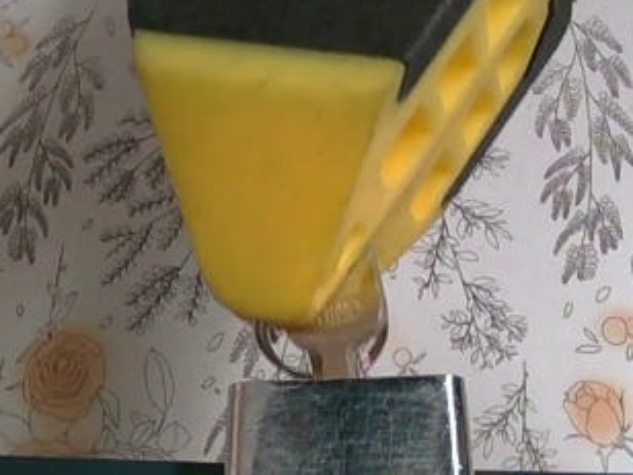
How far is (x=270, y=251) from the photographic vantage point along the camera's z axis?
101 mm

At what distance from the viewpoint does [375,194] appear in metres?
0.098

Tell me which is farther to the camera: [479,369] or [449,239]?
[449,239]

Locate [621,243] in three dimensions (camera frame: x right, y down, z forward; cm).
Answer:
(9.7, 0.2, 25.0)

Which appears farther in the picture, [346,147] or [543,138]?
[543,138]

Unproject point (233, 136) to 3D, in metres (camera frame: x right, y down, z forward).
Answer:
(-0.010, -0.012, 0.095)

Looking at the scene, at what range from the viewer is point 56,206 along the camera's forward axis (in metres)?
0.280

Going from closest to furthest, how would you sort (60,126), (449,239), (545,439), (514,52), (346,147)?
1. (346,147)
2. (514,52)
3. (545,439)
4. (449,239)
5. (60,126)

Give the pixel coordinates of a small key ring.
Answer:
(325, 342)

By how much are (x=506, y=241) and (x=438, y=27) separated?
0.177 m

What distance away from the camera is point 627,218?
254 millimetres

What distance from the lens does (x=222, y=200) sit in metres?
0.100

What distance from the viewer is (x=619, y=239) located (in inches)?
9.89

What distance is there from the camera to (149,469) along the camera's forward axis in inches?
4.26

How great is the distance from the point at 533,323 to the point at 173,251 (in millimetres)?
118

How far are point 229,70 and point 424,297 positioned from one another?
168 millimetres

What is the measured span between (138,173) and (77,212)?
0.025 m

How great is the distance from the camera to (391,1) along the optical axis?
0.087 metres
